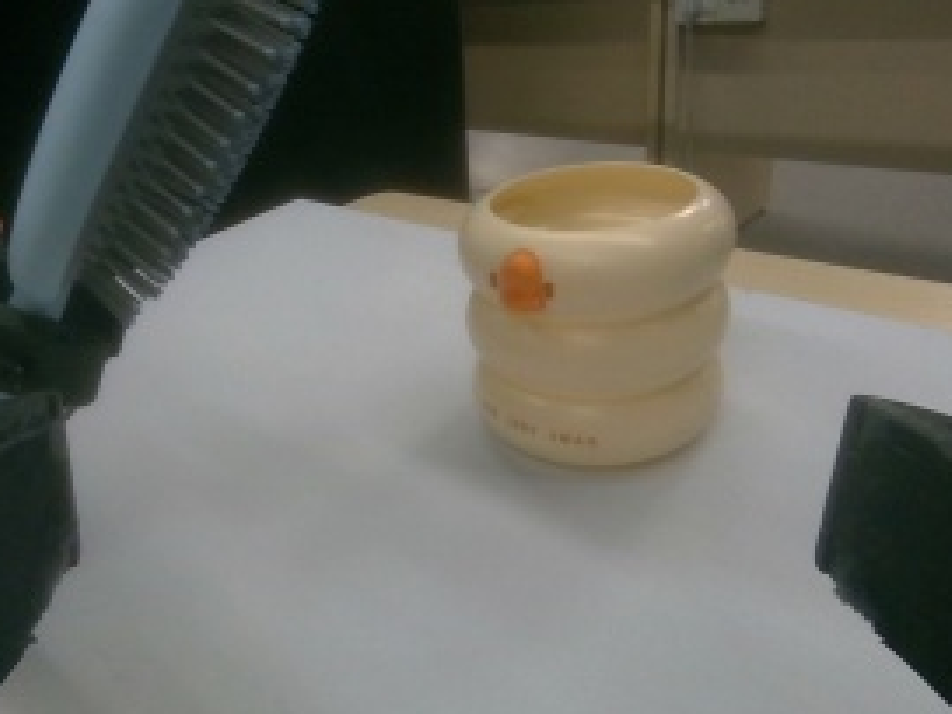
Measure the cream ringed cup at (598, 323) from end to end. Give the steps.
True size ~ 13.2 cm
Edge pixels: (598, 162), (598, 467)
Size in pixels = 467 - 162 = 305 px
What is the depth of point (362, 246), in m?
0.56
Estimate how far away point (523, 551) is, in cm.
27.6
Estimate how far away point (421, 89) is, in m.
1.50
